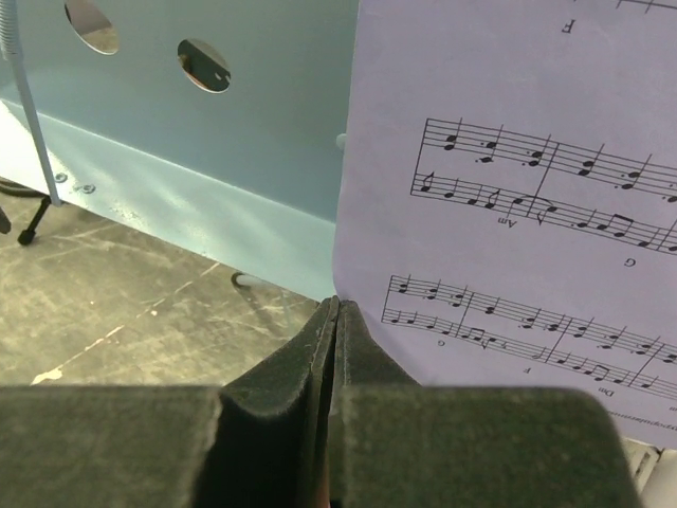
- Estimate how far from the lens the spot at pixel (96, 272) is. A rough figure will do. Reply in plain English.
- The camera is 0.61 metres from the spot at pixel (96, 272).
- What is the distance between the camera and the spot at pixel (25, 369)? A rough figure will do. Reply in plain English.
- Around 0.54 metres.
- Relative to the camera, is the spot at pixel (235, 313) nearer than the spot at pixel (266, 60)? Write 1 for yes and 0 for no.
- 0
- What's the length of the vector from the spot at pixel (96, 272) to the spot at pixel (591, 139)? A rough figure will do. Reply in plain English.
- Just about 0.64 metres.
